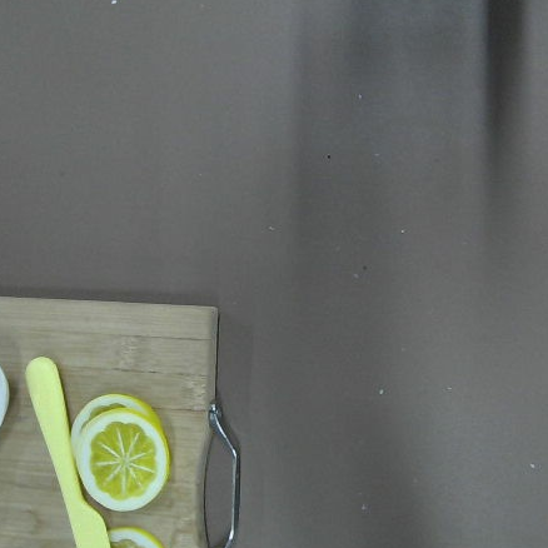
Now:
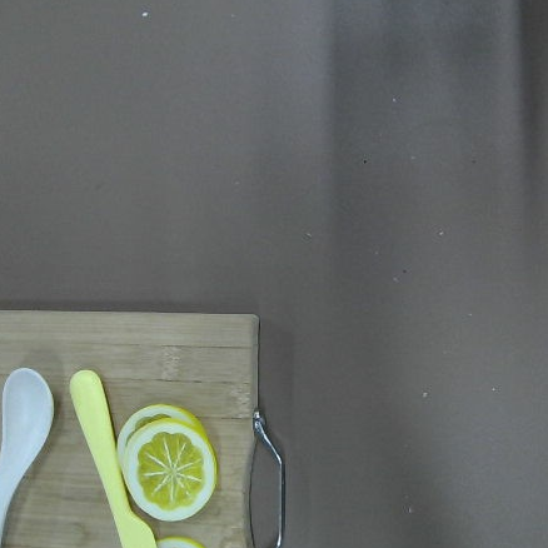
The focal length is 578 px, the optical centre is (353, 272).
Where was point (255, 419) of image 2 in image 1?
[211, 412]
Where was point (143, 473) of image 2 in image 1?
[96, 462]
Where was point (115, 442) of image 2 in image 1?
[70, 430]
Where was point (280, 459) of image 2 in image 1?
[235, 453]
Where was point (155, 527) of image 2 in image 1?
[107, 517]
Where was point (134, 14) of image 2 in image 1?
[103, 2]
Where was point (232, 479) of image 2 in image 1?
[185, 471]
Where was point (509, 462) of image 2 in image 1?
[463, 461]
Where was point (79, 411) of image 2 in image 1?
[34, 398]
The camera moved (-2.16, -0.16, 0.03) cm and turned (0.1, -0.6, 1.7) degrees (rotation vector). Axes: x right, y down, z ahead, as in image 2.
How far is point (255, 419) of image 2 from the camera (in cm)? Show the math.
In image 1: (211, 412)
Lens distortion: small
With the camera's turn undone = (211, 412) rotated by (-0.1, 0.6, -1.7) degrees = (222, 417)
Shift in x = 222 - 255 = -33 px
Pixels from centre = 222 - 353 = -131 px
Depth = (focal length * move right - pixels from centre * move ahead) / shift = (578 * (-2.16) - (-131) * 0.03) / (-33) = (-1248.48 - (-3.93)) / (-33) = -1244.55 / (-33) = 37.7 cm
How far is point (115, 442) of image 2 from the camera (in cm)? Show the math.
In image 1: (70, 430)
Lens distortion: small
With the camera's turn undone = (70, 430) rotated by (-0.1, 0.6, -1.7) degrees = (82, 438)
Shift in x = 82 - 115 = -33 px
Pixels from centre = 82 - 353 = -271 px
Depth = (focal length * move right - pixels from centre * move ahead) / shift = (578 * (-2.16) - (-271) * 0.03) / (-33) = (-1248.48 - (-8.13)) / (-33) = -1240.35 / (-33) = 37.6 cm
